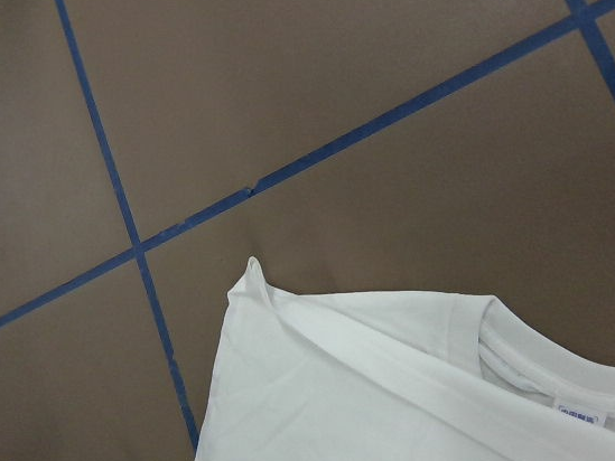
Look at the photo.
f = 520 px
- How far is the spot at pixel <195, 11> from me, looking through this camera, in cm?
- ~45.6 centimetres
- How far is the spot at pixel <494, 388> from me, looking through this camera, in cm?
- ~33.9 centimetres
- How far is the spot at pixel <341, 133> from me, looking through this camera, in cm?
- ~39.4 centimetres
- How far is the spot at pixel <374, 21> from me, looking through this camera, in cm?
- ~38.8 centimetres
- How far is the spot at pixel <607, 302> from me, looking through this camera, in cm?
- ~31.5 centimetres
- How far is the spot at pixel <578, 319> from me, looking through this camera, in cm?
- ~32.1 centimetres
